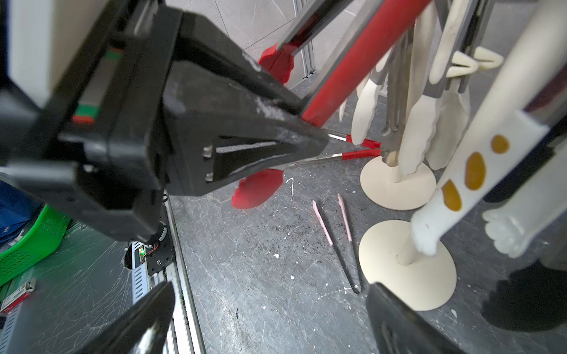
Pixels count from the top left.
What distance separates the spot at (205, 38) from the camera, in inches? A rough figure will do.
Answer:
About 3 in.
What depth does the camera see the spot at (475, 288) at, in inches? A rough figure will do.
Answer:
That's 12 in.
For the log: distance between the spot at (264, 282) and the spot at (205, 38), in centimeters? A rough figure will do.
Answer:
Somewhere around 40 cm.
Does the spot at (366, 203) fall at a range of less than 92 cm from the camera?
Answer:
yep
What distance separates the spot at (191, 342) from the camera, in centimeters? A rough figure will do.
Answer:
Around 37 cm.
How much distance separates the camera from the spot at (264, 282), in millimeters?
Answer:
The camera is 393 mm from the spot at (264, 282).
